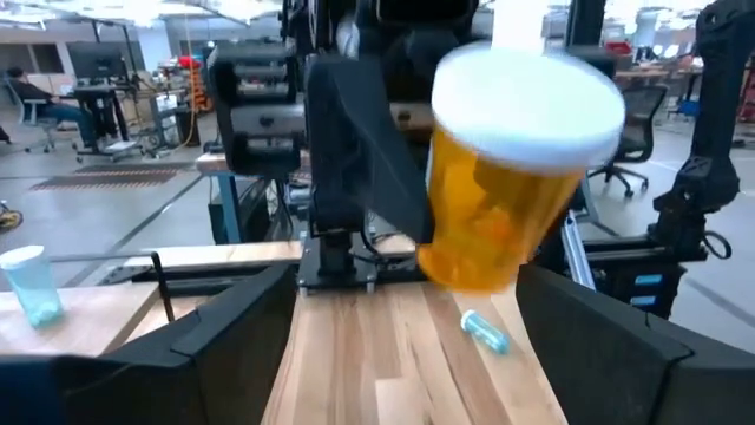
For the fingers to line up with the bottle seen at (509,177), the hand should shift 2cm right.
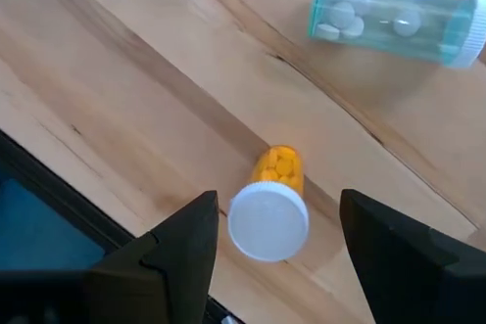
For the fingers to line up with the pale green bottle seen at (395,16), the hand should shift 5cm right.
